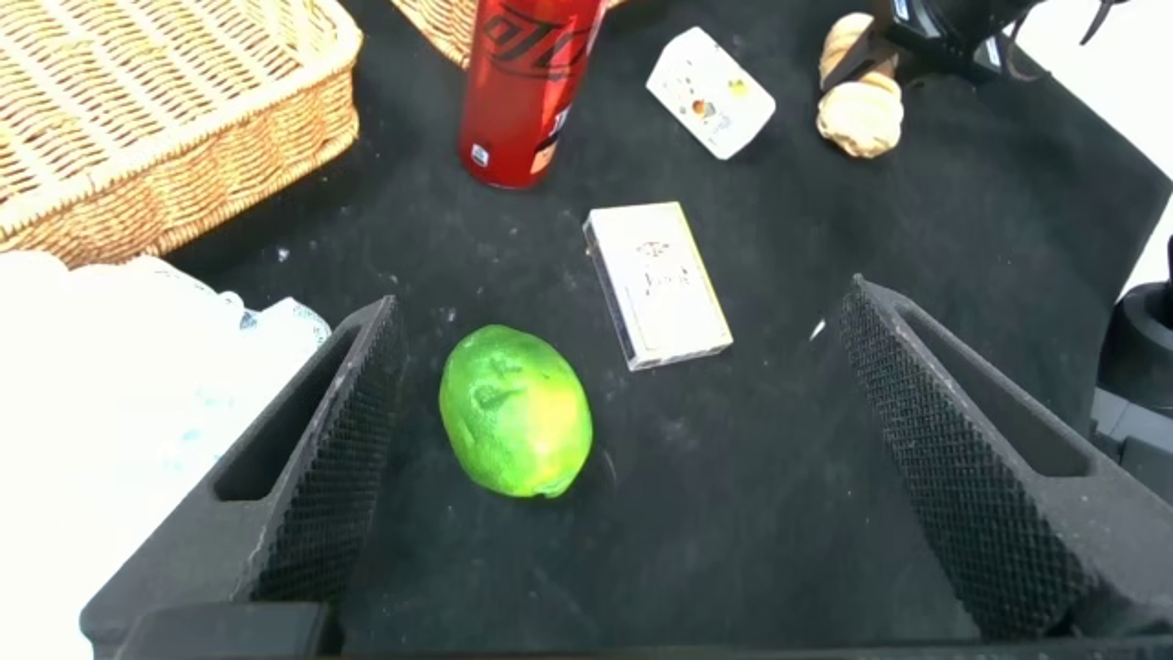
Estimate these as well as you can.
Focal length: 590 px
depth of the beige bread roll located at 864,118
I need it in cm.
44.0 centimeters
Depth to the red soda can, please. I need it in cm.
27.7 centimeters
